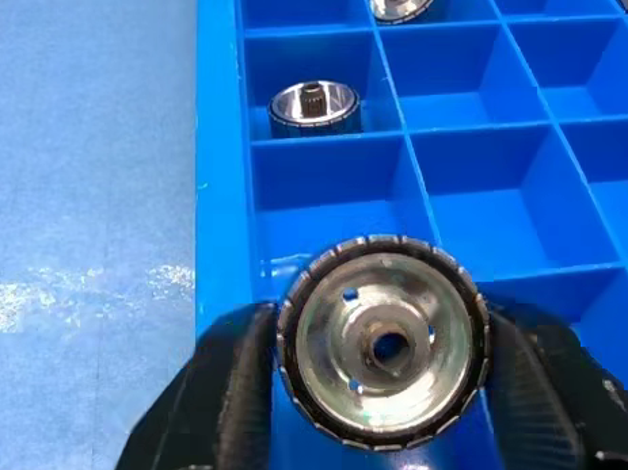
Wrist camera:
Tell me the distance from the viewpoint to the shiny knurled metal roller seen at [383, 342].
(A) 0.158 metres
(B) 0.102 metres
(B) 0.102 metres

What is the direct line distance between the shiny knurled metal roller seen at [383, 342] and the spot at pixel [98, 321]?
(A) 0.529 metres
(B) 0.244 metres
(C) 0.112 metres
(C) 0.112 metres

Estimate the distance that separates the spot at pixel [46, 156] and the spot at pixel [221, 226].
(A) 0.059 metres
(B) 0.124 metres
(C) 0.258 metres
(B) 0.124 metres

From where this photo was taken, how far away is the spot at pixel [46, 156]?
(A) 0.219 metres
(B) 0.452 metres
(A) 0.219 metres

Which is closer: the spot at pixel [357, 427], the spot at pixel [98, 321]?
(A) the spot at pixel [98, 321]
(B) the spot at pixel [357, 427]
(B) the spot at pixel [357, 427]

